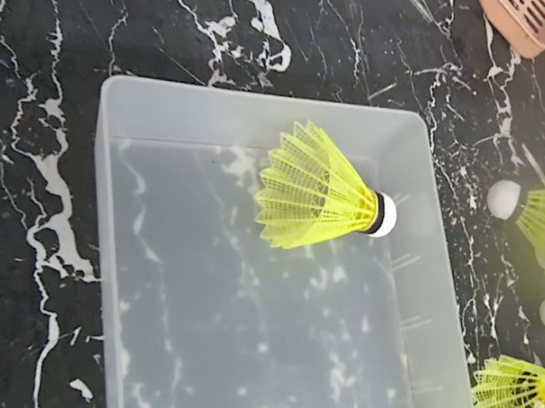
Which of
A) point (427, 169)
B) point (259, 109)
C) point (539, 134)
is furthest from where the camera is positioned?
point (539, 134)

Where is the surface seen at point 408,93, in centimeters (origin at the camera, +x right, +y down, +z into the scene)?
(9.8, -7.4, 39.9)

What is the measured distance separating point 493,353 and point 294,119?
196 millimetres

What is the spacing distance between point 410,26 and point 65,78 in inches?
9.36

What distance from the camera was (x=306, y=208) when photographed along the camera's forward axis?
298 mm

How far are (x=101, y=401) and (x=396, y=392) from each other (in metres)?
0.159

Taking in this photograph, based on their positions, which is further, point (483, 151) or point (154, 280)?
point (483, 151)

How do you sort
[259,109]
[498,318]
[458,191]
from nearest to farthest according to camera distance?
[259,109] < [498,318] < [458,191]

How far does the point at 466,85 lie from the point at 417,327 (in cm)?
19.5

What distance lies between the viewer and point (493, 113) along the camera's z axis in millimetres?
422

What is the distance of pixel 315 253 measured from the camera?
0.331 m

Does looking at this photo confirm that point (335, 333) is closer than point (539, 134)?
Yes

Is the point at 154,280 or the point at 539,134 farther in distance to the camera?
the point at 539,134

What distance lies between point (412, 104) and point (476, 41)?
95 millimetres

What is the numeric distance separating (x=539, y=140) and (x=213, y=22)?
264mm

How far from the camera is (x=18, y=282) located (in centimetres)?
28.0

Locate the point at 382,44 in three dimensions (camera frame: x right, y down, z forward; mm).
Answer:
(80, -105, 404)

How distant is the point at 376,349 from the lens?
32.3 cm

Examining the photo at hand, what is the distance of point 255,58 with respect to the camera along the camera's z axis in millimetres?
363

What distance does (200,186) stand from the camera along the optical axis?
0.322 m

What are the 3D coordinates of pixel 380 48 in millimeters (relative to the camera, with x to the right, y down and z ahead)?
(78, -103, 402)

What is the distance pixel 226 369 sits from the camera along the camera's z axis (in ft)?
0.959

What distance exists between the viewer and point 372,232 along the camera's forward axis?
1.044ft
